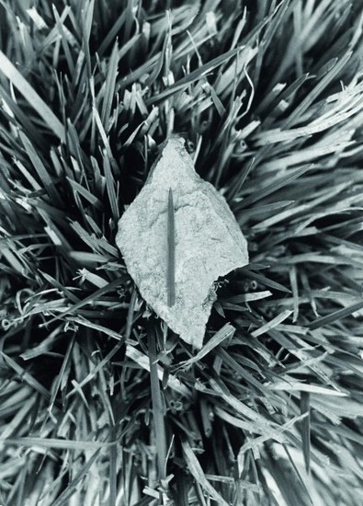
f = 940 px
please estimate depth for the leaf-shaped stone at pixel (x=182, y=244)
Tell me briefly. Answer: Close to 28.7 centimeters.
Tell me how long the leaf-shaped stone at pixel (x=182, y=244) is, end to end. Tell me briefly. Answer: My estimate is 6.3 centimeters.
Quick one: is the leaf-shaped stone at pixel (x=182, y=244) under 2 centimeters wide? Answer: No
